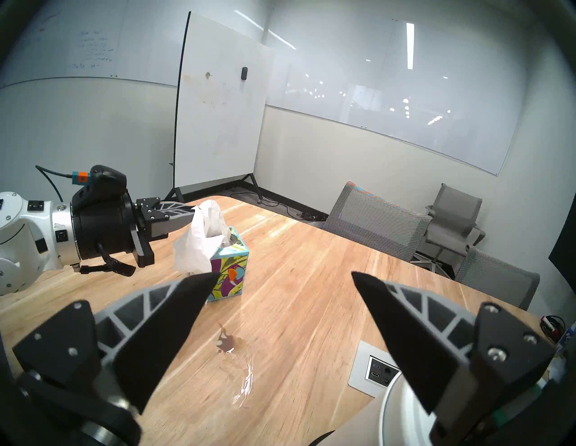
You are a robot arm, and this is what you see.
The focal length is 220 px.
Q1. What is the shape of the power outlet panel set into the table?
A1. Rectangular

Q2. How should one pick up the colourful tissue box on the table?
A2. Grip it gently by its sides so that the cardboard is not crushed.

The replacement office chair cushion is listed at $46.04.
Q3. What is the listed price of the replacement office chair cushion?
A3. $46.04

Q4. Say whether the tissue box at pixel (230,274) is located less than 0.95 m from the camera that shot this. True or false?
A4. True.

Q5. depth of the point at (417,137)
[m]
A5. That's 2.052 m.

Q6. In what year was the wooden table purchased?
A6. The photo cannot show that.

Q7. From this vantage point, how far off is the point at (214,259) (m)?
A7. Close to 0.432 m.

Q8. which is nearer, the grey socket panel at pixel (370,371) or the point at (467,228)
A8. Should be the grey socket panel at pixel (370,371).

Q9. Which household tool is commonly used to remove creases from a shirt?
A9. A clothes iron

